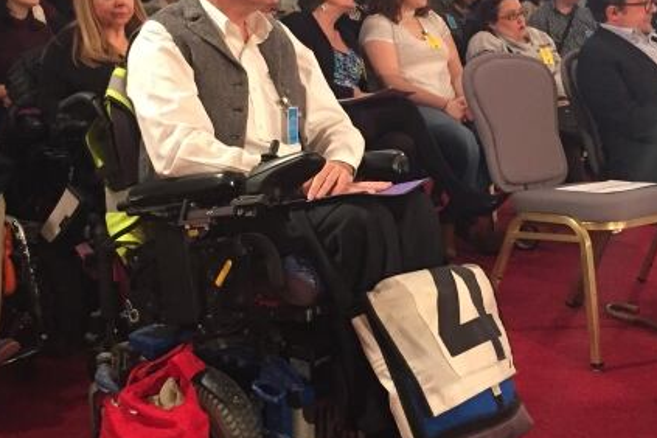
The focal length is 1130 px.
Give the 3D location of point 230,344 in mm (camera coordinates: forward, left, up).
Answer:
(2337, 202, -258)

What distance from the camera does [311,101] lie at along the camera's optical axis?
2597 mm

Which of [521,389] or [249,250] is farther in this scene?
[521,389]

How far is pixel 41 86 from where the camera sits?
3.45 metres

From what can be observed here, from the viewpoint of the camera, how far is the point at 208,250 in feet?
7.01

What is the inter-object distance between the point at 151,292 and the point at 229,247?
0.29 meters

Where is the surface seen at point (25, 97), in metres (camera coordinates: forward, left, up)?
(3.54, 0.95, 0.38)

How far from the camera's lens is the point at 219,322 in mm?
2183

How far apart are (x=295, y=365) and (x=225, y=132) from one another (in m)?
0.53

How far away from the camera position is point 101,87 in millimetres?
3396

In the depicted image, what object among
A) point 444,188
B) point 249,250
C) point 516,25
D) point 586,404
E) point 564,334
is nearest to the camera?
point 249,250

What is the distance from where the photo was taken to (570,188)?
11.3 feet

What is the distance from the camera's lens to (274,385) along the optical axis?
7.15 feet

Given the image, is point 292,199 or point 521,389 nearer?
point 292,199

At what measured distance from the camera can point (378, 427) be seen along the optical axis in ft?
6.78

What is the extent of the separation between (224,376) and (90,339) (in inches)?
42.6

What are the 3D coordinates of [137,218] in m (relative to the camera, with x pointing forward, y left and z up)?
(2.40, 0.41, 0.00)

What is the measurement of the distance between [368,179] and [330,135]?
5.3 inches

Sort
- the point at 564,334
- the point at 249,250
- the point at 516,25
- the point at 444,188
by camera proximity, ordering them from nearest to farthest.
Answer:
the point at 249,250 < the point at 564,334 < the point at 444,188 < the point at 516,25

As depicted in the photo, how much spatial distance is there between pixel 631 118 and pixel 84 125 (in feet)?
5.88

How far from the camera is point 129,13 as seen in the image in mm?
3527

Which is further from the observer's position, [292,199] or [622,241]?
[622,241]

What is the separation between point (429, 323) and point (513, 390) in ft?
0.92
